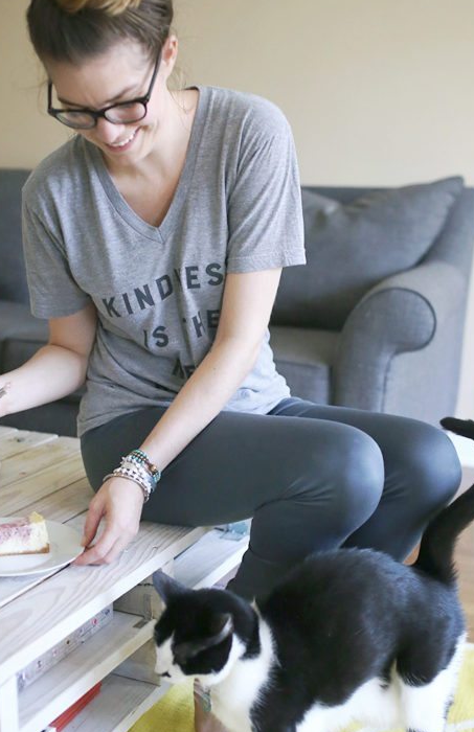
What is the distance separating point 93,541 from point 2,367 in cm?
144

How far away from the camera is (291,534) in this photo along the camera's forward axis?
4.06 ft

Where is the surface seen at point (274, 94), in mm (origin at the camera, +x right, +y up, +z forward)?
(123, 889, 3033)

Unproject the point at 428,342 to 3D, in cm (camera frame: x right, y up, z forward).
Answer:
(44, 5, 211)

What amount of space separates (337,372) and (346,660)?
3.70ft

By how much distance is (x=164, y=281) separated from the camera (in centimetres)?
136

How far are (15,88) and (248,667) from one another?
2.85 metres

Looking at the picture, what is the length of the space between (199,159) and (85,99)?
0.77 feet

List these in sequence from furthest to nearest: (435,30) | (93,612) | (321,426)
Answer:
(435,30), (321,426), (93,612)

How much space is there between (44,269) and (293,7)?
6.17 ft

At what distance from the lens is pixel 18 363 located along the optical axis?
8.10 feet

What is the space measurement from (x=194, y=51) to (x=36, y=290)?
1920 mm

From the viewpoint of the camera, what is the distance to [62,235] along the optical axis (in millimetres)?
1384

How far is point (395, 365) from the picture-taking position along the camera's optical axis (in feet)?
6.96

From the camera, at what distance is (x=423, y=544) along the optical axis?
4.01 ft

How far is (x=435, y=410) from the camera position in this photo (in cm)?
251

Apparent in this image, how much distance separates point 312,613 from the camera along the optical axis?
109 centimetres

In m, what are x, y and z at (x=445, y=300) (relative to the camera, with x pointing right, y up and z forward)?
(0.51, 0.16, 2.24)

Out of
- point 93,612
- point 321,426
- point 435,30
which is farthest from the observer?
point 435,30

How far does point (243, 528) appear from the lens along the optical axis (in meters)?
1.55

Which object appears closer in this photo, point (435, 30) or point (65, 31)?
point (65, 31)

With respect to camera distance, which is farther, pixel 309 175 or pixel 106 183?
pixel 309 175

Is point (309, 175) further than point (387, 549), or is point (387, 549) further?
point (309, 175)
